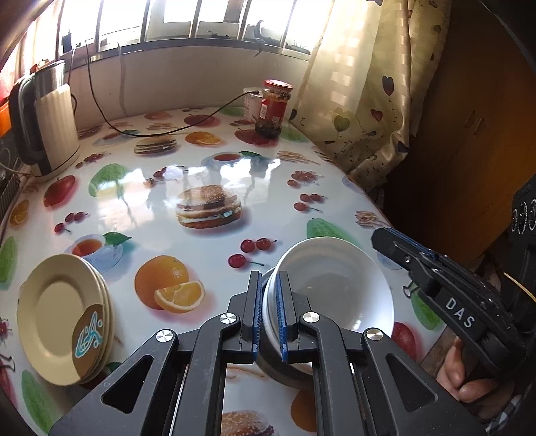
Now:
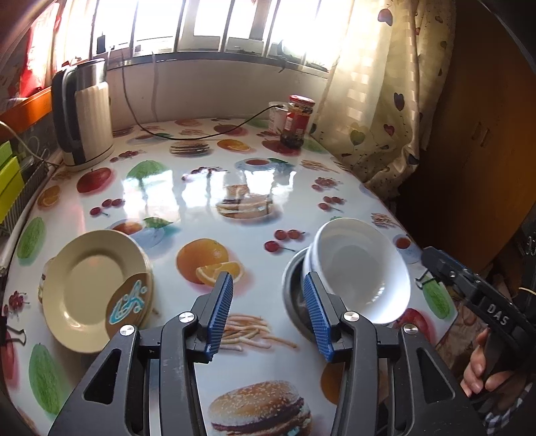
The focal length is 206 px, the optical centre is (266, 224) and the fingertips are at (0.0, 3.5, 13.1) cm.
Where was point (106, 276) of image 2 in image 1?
[69, 305]
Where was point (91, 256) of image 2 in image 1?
[54, 283]
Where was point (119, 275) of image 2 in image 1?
[79, 304]
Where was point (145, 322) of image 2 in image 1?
[106, 357]
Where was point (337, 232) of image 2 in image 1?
[316, 251]
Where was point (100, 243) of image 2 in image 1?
[60, 269]
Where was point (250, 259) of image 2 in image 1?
[212, 278]
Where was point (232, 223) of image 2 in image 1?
[194, 234]
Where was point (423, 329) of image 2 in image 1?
[409, 343]
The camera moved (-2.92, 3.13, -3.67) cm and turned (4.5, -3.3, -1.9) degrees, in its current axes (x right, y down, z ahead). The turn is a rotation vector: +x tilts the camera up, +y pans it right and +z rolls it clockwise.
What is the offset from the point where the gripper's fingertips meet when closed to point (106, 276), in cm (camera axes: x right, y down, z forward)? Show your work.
Match in image 1: (69, 305)
Lens distortion: too large to triangulate
Depth by eye ≈ 16.5 cm
Right of the camera ≈ -17.0 cm
Down from the camera ≈ 5.5 cm
Offset = (right, down, depth) - fingertips = (-17.0, 5.5, 16.5) - (0.0, 3.5, 13.1) = (-17.0, 2.0, 3.4) cm
If I closed now, would that point be between the fingertips? no
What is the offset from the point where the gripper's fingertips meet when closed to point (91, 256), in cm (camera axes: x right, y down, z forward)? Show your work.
Match in image 1: (54, 283)
Lens distortion: too large to triangulate
Depth by eye ≈ 17.3 cm
Right of the camera ≈ -20.3 cm
Down from the camera ≈ 3.7 cm
Offset = (right, down, depth) - fingertips = (-20.3, 3.7, 17.3) - (0.0, 3.5, 13.1) = (-20.3, 0.2, 4.2) cm
If I closed now, would that point be between the fingertips? no
